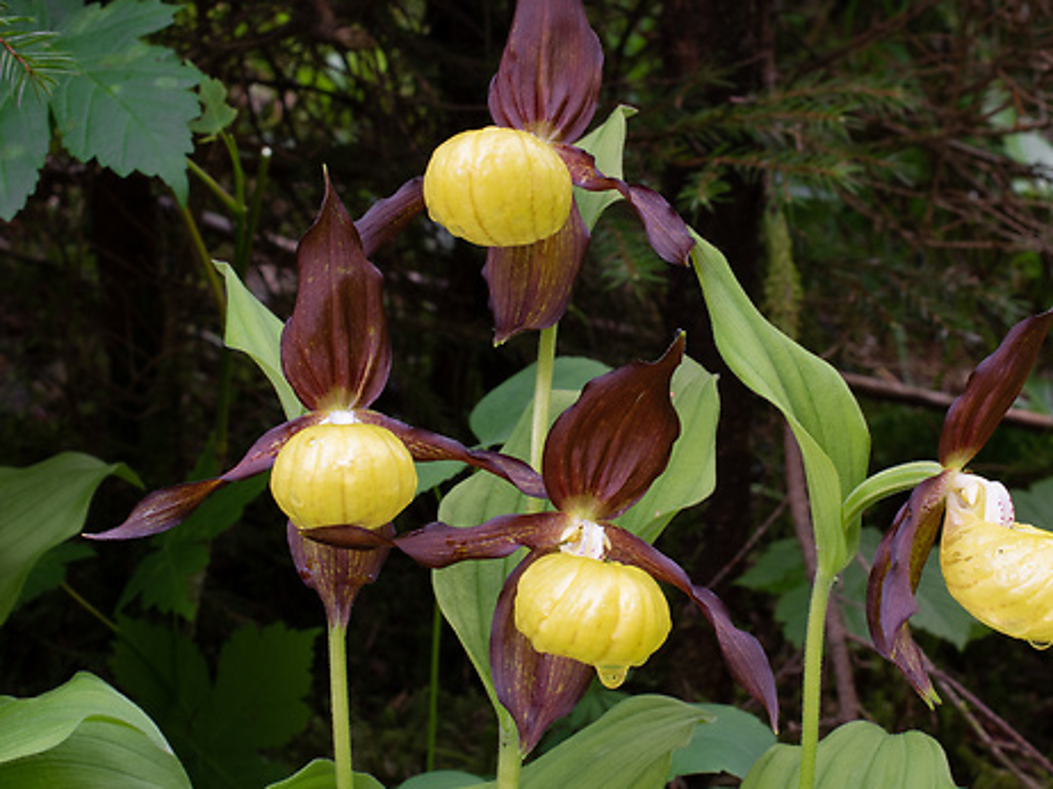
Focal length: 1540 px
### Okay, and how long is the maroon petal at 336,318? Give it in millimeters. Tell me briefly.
About 45 mm, I think.

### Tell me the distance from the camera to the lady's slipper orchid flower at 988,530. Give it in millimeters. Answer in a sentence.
I'd estimate 296 mm.

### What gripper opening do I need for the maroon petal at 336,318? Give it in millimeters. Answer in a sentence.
My estimate is 18 mm.

